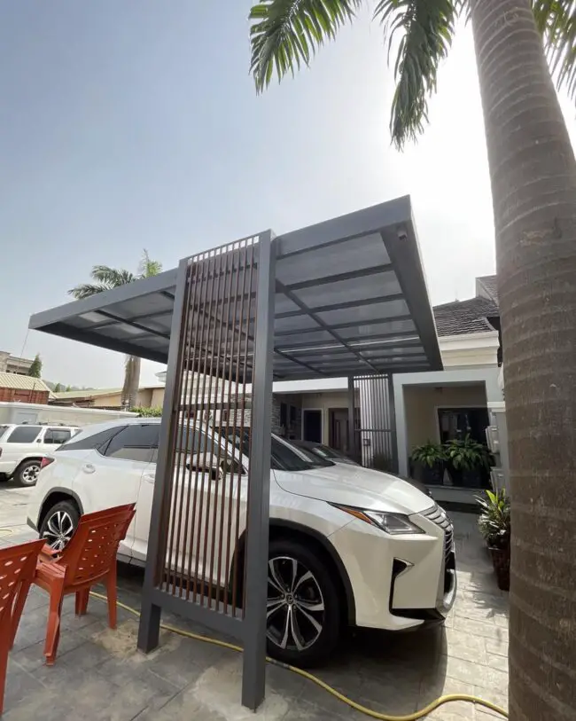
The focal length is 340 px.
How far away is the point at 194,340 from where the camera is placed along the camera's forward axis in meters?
2.96

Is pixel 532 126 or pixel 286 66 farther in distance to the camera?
pixel 286 66

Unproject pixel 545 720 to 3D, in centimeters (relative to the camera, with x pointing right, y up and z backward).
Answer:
(76, -107, -102)

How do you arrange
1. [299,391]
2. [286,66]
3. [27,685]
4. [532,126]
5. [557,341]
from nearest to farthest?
[557,341] → [532,126] → [27,685] → [286,66] → [299,391]

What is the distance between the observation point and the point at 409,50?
13.2ft

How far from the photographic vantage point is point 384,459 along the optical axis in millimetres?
8656

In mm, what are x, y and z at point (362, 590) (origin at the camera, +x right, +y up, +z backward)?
(510, -1562, -2338)

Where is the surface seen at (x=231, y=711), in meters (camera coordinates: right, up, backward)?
(-0.33, -2.06, -2.01)

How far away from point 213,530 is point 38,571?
1.36m

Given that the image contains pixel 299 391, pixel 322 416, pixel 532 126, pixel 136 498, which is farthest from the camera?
pixel 322 416

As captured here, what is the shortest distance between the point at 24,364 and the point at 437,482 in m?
40.1

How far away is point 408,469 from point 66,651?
8101mm

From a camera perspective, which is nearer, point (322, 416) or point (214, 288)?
point (214, 288)

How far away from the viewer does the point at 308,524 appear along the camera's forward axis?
255cm

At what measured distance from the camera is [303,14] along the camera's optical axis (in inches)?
154

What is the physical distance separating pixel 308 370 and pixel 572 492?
6888 millimetres

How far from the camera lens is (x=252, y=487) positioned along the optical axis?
7.60 feet

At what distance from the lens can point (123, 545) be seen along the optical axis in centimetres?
352

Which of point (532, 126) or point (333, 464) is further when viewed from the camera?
point (333, 464)

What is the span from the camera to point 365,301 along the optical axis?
13.0 feet

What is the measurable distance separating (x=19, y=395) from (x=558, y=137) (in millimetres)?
27800

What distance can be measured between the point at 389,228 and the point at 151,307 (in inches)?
115

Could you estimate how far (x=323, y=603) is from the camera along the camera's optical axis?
2416mm
